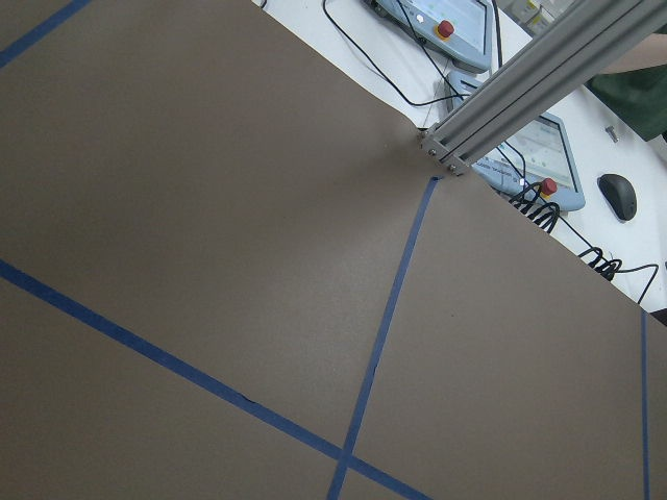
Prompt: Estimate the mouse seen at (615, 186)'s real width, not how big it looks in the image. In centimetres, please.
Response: 5.6 cm

